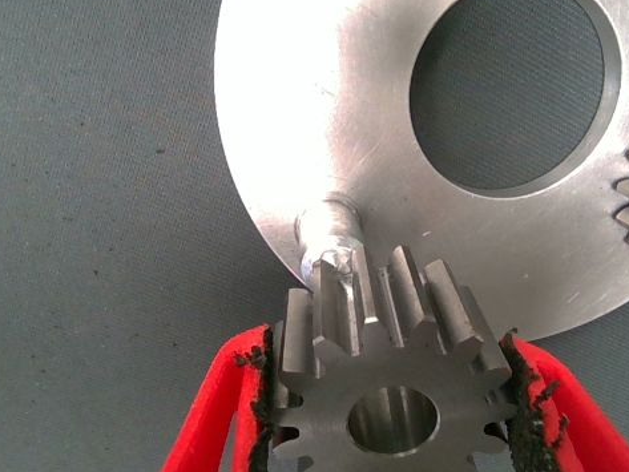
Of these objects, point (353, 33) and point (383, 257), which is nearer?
point (353, 33)

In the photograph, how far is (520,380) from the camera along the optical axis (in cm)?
8.1

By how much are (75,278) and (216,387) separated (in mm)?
76

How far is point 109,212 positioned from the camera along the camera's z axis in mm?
130

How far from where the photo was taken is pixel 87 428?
15.4 centimetres

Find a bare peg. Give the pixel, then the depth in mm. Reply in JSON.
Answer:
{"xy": [333, 249], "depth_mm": 99}

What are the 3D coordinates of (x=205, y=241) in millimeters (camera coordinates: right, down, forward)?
(-28, 1, 134)

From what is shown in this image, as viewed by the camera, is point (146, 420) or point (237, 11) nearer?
point (237, 11)

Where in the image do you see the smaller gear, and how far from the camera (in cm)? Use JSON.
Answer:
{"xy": [392, 406], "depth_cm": 9.1}

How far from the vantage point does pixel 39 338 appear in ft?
0.466

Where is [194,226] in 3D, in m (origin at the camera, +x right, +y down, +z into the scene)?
(-0.030, -0.002, 0.132)

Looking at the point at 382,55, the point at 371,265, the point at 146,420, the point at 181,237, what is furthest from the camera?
the point at 146,420

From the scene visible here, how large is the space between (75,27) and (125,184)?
0.036m

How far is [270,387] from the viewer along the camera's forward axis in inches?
3.28

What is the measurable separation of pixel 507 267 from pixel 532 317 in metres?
0.018

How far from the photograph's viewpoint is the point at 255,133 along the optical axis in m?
0.118

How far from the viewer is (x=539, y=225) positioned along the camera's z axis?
13.1cm

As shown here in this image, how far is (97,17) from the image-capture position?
0.374 feet

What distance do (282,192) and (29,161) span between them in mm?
60
